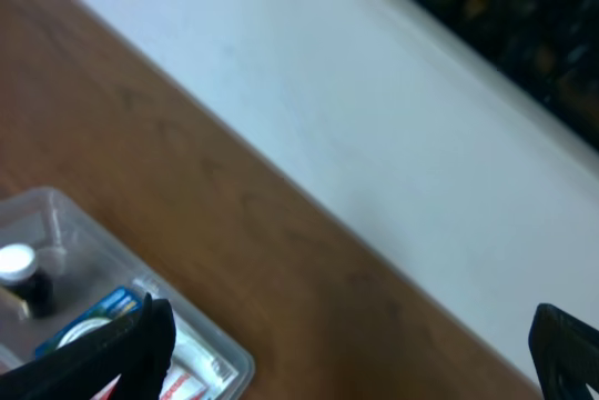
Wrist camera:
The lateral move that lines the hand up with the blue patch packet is 28.0 centimeters left.
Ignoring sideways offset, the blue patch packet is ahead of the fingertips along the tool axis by 26.9 centimeters.
